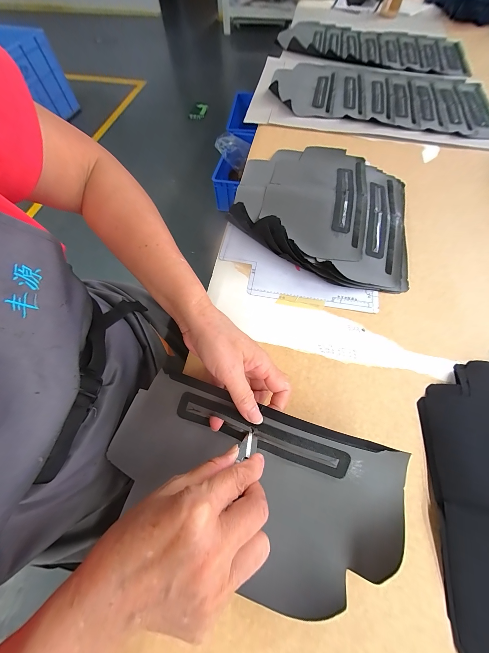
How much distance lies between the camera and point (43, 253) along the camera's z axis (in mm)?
189

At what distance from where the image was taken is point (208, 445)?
0.837 feet

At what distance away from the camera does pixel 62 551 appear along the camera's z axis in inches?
11.85

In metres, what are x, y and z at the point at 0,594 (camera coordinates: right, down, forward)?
(-0.409, 0.449, 0.401)

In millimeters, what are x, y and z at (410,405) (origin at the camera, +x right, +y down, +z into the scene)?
(200, 95, 287)

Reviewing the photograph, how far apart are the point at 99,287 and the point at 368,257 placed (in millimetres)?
449

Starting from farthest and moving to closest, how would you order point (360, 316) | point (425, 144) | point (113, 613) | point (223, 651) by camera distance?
point (425, 144)
point (360, 316)
point (223, 651)
point (113, 613)

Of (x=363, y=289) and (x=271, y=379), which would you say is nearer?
(x=271, y=379)

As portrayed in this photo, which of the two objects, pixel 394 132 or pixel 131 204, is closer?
pixel 131 204

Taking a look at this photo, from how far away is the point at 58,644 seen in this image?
0.447ft

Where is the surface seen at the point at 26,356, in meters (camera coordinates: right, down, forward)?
(-0.164, 0.022, 0.179)

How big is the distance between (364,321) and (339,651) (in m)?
0.323

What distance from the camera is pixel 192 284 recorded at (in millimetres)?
240

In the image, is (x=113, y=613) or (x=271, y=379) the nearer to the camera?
(x=113, y=613)

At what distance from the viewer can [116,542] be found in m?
0.153

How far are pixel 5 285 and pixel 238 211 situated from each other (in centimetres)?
30.9

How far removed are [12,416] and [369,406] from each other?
0.337 m

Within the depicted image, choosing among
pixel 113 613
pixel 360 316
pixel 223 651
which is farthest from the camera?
pixel 360 316

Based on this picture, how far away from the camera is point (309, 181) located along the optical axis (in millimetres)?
449

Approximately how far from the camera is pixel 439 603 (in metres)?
0.211

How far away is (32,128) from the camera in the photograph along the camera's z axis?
0.195 meters

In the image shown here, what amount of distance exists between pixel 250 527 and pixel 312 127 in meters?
0.719

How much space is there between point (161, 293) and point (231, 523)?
0.675 feet
